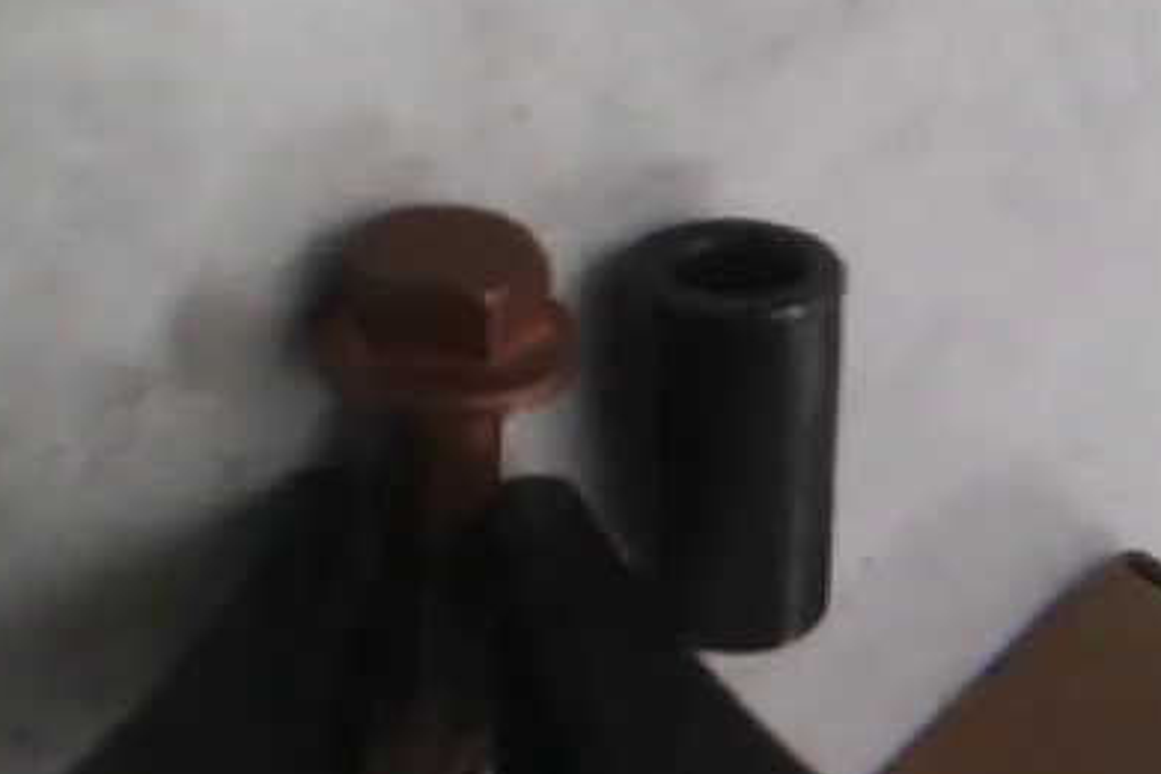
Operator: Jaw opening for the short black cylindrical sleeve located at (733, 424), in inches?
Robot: 0.6in.
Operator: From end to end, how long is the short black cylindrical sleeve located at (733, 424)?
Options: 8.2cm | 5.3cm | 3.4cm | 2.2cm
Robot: 3.4cm
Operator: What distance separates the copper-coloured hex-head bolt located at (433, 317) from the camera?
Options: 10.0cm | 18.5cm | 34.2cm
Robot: 10.0cm
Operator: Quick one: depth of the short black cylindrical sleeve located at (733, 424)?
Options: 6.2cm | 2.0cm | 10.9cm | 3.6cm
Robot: 10.9cm
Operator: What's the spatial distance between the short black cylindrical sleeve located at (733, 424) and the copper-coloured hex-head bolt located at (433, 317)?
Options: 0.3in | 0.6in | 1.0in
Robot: 1.0in
